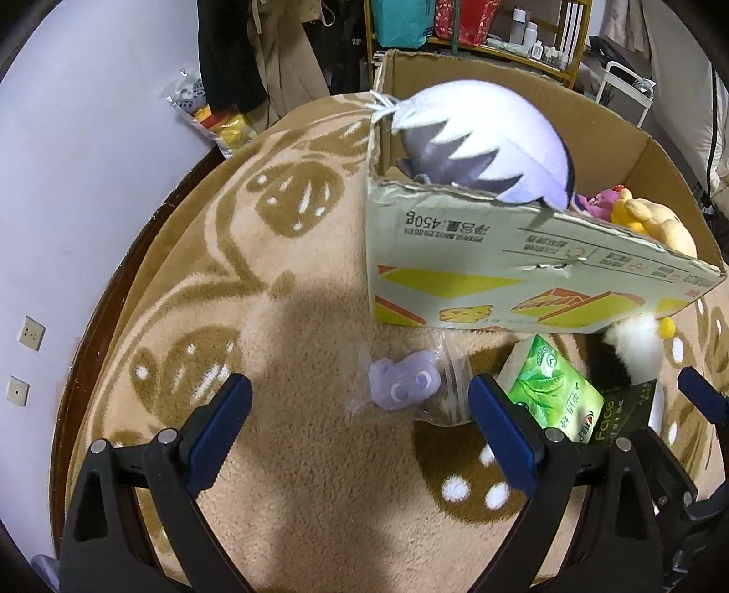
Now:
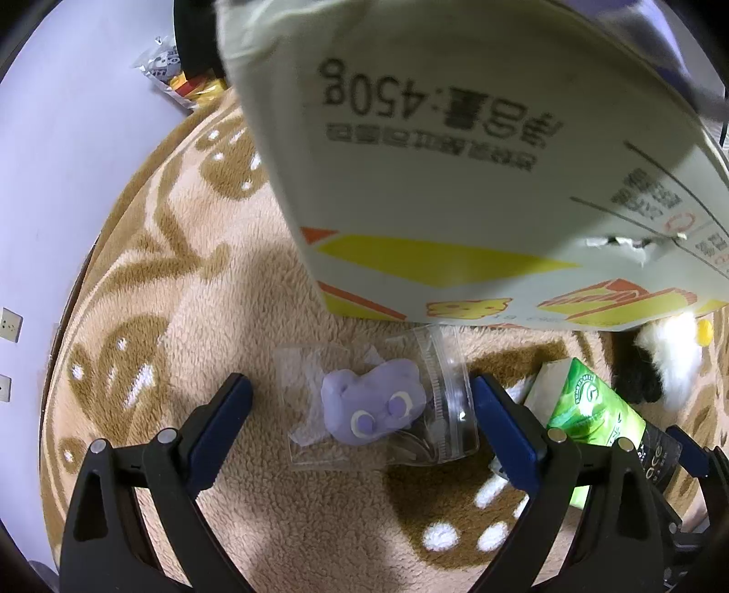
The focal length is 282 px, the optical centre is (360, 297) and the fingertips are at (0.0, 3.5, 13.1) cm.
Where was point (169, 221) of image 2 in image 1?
[233, 252]
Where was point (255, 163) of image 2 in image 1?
[303, 208]
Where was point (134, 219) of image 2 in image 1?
[193, 246]
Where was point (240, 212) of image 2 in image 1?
[296, 248]
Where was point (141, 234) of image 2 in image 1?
[208, 260]
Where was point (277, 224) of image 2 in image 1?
[331, 259]
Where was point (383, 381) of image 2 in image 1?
[412, 364]
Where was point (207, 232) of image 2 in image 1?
[268, 262]
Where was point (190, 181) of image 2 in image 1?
[248, 219]
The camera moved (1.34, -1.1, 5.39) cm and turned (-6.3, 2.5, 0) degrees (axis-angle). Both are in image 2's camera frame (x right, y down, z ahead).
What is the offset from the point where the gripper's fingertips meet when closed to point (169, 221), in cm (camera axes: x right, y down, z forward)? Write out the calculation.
In image 1: (233, 252)
Lens distortion: too large to triangulate
Depth by eye ≈ 15.4 cm
Right of the camera ≈ -13.0 cm
Down from the camera ≈ -5.2 cm
From the fingertips = (right, down, depth) − fingertips = (-13.0, -5.2, 15.4) − (0.0, 3.5, 13.1) = (-13.0, -8.7, 2.3) cm
Between the fingers? no
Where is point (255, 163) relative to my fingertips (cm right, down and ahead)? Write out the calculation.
In image 1: (303, 208)
Lens distortion: too large to triangulate
Depth by eye ≈ 16.8 cm
Right of the camera ≈ -7.2 cm
Down from the camera ≈ -9.2 cm
From the fingertips = (right, down, depth) − fingertips = (-7.2, -9.2, 16.8) − (0.0, 3.5, 13.1) = (-7.2, -12.7, 3.7) cm
Between the fingers? no
